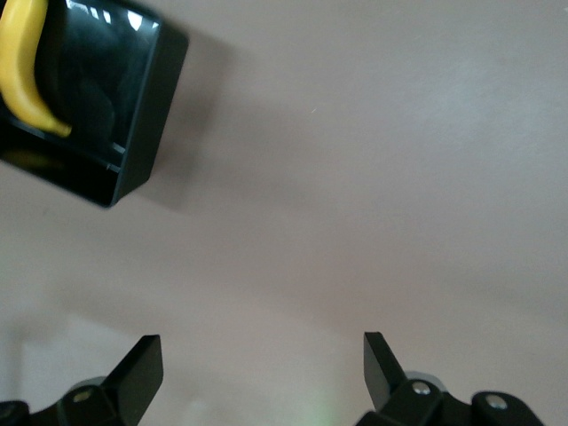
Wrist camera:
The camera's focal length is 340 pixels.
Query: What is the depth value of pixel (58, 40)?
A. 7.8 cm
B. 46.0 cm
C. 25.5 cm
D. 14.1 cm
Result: B
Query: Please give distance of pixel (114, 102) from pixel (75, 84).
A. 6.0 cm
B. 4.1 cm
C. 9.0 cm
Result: A
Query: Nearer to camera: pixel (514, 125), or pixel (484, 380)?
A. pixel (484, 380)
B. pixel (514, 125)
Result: B
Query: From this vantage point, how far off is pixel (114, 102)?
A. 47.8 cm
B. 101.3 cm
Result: A
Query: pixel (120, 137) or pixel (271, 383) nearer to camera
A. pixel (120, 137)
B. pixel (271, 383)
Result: A
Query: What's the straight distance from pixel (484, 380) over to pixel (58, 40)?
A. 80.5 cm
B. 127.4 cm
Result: A
